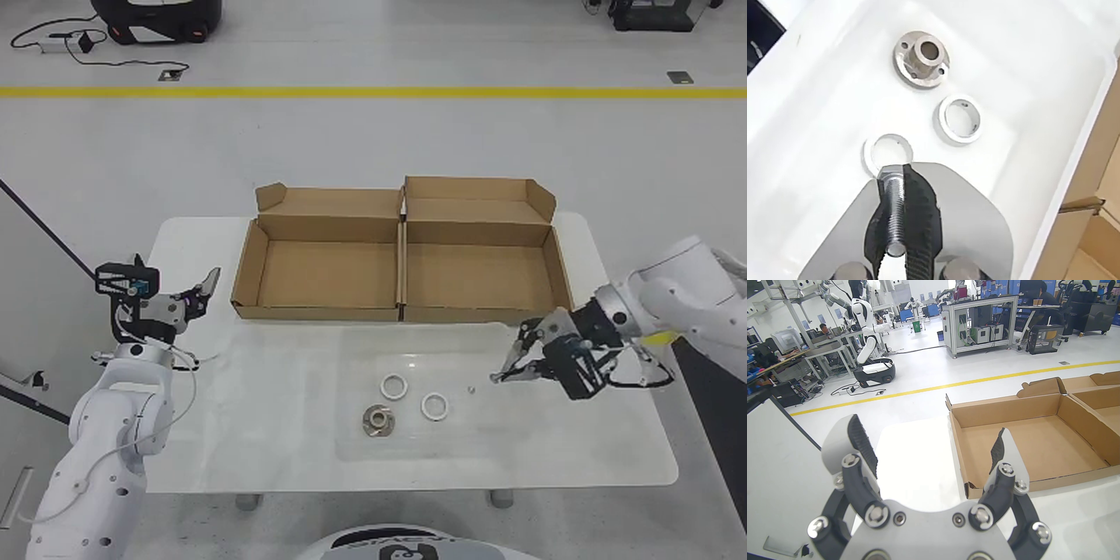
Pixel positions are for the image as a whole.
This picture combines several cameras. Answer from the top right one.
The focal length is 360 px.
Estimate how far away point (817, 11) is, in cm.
31.3
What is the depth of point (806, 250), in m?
0.285
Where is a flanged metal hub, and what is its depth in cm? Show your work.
Location: (918, 61)
Endpoints: (896, 43), (945, 75)
Size in pixels = √((945 - 896)² + (75 - 43)²) = 59 px
Real size ≈ 5.4 cm
Depth = focal length · real size / size in pixels = 360 · 5.4 / 59 = 32.9 cm
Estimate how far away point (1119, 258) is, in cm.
35.7
